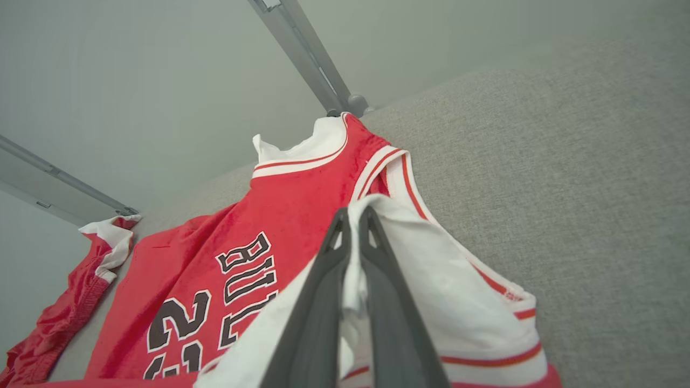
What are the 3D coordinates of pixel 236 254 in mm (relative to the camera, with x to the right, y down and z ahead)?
(-104, 58, 257)

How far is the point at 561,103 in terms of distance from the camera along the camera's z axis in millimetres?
194

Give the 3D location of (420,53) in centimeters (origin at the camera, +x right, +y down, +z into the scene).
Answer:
(15.4, -28.6, 53.4)

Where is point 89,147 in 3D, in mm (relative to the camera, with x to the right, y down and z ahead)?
(-797, -146, 802)

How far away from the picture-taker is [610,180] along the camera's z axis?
14.7 centimetres

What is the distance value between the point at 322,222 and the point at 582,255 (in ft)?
0.546

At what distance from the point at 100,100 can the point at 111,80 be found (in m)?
0.090

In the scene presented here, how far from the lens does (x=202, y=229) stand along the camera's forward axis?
0.291 m

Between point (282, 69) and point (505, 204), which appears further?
point (282, 69)

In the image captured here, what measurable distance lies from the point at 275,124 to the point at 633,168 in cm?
66.2

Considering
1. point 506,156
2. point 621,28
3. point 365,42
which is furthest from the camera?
point 365,42

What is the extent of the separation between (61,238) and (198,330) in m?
1.068

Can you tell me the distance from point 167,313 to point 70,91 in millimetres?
760

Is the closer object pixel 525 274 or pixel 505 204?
pixel 525 274

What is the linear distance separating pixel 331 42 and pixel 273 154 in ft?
1.134

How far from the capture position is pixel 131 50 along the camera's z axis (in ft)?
1.830

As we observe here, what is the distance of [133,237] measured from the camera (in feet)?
1.376

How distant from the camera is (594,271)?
0.414 ft

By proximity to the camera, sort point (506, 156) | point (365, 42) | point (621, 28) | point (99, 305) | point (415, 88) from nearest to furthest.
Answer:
point (506, 156) < point (621, 28) < point (99, 305) < point (365, 42) < point (415, 88)

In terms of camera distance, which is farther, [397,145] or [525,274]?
[397,145]

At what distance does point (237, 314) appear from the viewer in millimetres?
211

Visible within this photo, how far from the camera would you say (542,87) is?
0.213m

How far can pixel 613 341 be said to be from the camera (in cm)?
10.9
